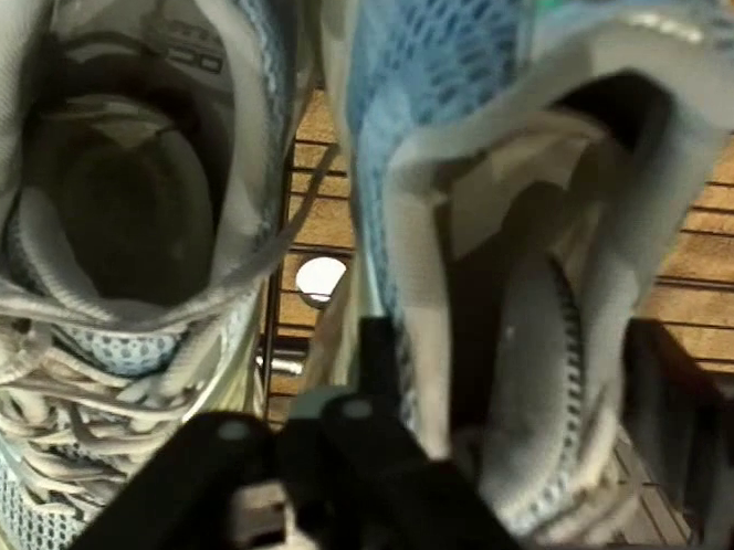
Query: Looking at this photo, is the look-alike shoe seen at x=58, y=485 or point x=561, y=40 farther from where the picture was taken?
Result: Looks like the look-alike shoe seen at x=58, y=485.
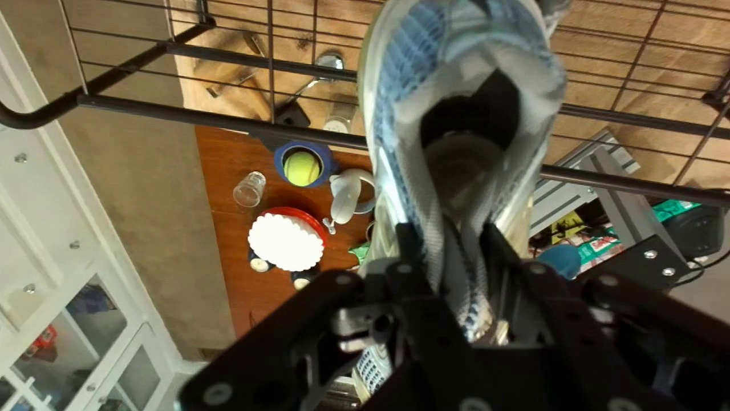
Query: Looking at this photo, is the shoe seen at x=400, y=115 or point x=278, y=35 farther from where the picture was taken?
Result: Looks like point x=278, y=35.
